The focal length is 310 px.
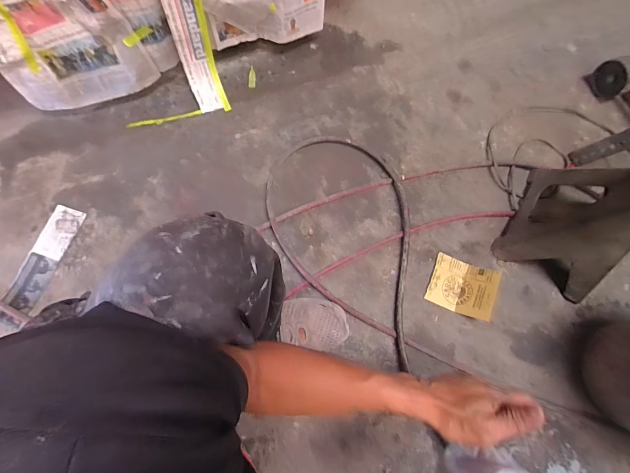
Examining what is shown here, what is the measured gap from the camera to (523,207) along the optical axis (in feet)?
2.42

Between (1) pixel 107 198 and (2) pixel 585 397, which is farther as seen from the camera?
(1) pixel 107 198

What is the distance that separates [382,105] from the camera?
83.7 centimetres

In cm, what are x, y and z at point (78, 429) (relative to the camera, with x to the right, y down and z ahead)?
(-7.4, 6.0, 9.8)

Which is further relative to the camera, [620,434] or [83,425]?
[620,434]

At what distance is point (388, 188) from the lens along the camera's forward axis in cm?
76.4

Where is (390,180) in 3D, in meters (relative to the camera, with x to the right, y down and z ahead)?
(0.183, -0.138, 0.767)

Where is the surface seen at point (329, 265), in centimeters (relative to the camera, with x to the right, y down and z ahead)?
(3.3, 6.6, 71.8)

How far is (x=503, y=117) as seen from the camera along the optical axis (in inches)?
32.73

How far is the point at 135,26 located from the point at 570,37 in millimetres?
1158

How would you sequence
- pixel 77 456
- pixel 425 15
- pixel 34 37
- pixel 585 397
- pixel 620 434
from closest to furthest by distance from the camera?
pixel 77 456, pixel 620 434, pixel 585 397, pixel 34 37, pixel 425 15

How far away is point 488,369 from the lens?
0.64 metres

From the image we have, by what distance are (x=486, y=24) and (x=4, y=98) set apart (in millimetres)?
1413

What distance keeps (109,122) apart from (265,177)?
1.591 ft

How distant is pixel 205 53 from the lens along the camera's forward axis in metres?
0.82

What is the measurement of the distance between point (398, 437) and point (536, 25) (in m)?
1.17

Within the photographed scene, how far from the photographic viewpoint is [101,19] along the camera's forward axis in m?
0.70

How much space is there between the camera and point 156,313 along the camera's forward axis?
0.764 feet

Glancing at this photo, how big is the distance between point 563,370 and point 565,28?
0.94 meters

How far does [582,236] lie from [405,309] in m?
0.34

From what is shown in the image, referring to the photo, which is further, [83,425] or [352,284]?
[352,284]

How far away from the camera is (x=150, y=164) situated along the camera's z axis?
2.602 ft

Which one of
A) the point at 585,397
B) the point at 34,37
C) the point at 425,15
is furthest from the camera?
the point at 425,15
